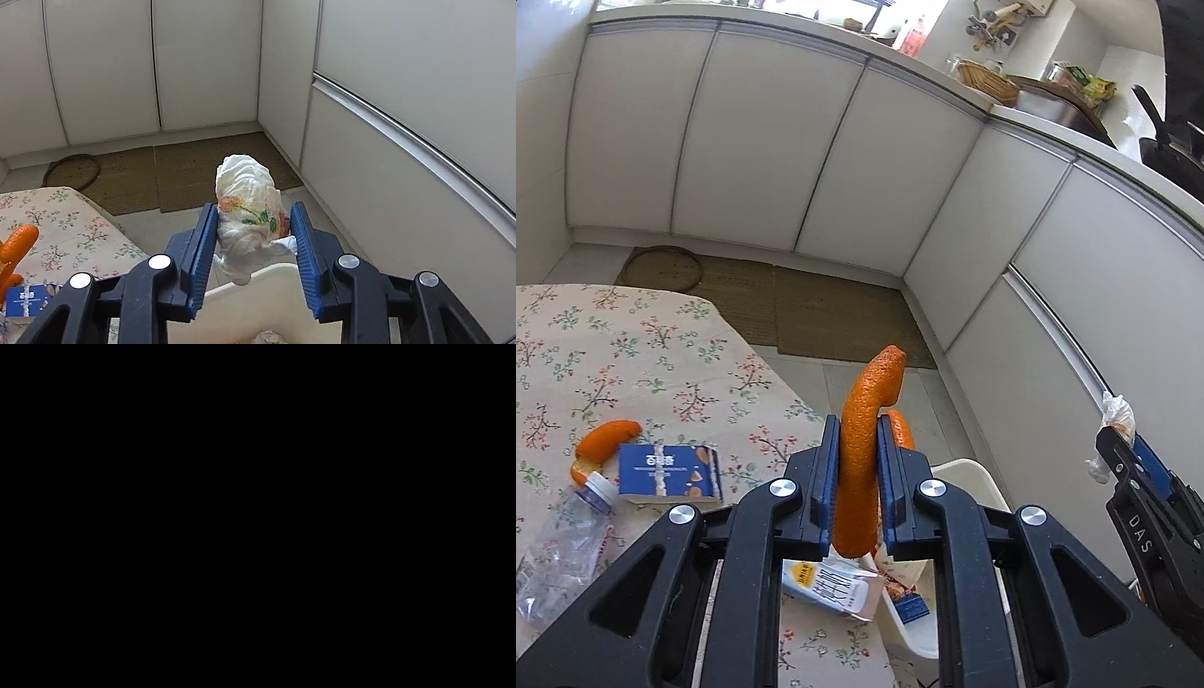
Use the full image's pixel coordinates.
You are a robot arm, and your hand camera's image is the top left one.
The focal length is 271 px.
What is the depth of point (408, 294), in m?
0.06
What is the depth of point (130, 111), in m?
0.94
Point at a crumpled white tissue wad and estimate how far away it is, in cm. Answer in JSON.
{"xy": [248, 210], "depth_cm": 11.1}
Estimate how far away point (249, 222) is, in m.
0.11
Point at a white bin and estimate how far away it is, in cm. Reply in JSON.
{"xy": [259, 280], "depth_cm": 34.1}
